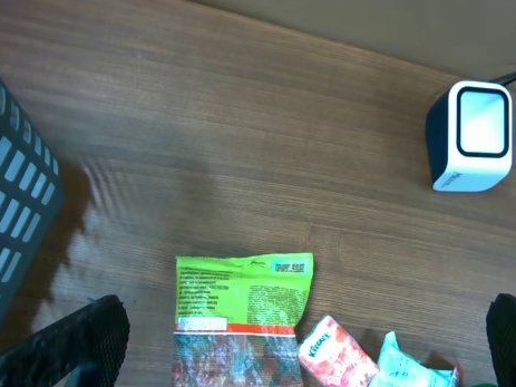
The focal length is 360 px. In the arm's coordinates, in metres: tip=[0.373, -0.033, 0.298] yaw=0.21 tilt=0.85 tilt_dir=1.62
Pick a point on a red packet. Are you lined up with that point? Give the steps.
Red packet: at (334, 358)
Spot straight below the gripper: (253, 324)
Error right in the image ≈ 0.081 m
Error up in the image ≈ -0.031 m
Image right, in the arm's axes = (cos(yaw), sin(yaw)) = (cos(0.21), sin(0.21)) = (0.978, 0.208)
Image up, in the arm's axes = (-sin(yaw), cos(yaw)) = (-0.208, 0.978)
Move = error right · image right + error up · image up = 0.081 · (0.978, 0.208) + (-0.031) · (-0.208, 0.978) = (0.086, -0.013) m
Target = tip + move = (0.373, -0.033) + (0.086, -0.013) = (0.459, -0.046) m
Distance to move = √(0.086² + (-0.013)²) = 0.087 m
Lined up (within 0.02 m)? 0.087 ≥ 0.02, so no
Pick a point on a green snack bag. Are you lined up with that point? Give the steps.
Green snack bag: at (243, 296)
Spot straight below the gripper: (253, 324)
Error right in the image ≈ -0.012 m
Error up in the image ≈ 0.027 m
Image right, in the arm's axes = (cos(yaw), sin(yaw)) = (cos(0.21), sin(0.21)) = (0.978, 0.208)
Image up, in the arm's axes = (-sin(yaw), cos(yaw)) = (-0.208, 0.978)
Move = error right · image right + error up · image up = -0.012 · (0.978, 0.208) + 0.027 · (-0.208, 0.978) = (-0.017, 0.024) m
Target = tip + move = (0.373, -0.033) + (-0.017, 0.024) = (0.356, -0.009) m
Distance to move = √((-0.017)² + 0.024²) = 0.029 m
Lined up (within 0.02 m)? 0.029 ≥ 0.02, so no
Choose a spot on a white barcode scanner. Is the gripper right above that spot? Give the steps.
White barcode scanner: at (468, 123)
Spot straight below the gripper: (253, 324)
Error right in the image ≈ 0.237 m
Error up in the image ≈ 0.226 m
Image right, in the arm's axes = (cos(yaw), sin(yaw)) = (cos(0.21), sin(0.21)) = (0.978, 0.208)
Image up, in the arm's axes = (-sin(yaw), cos(yaw)) = (-0.208, 0.978)
Move = error right · image right + error up · image up = 0.237 · (0.978, 0.208) + 0.226 · (-0.208, 0.978) = (0.185, 0.270) m
Target = tip + move = (0.373, -0.033) + (0.185, 0.270) = (0.558, 0.237) m
Distance to move = √(0.185² + 0.270²) = 0.327 m
Lined up (within 0.02 m)? 0.327 ≥ 0.02, so no
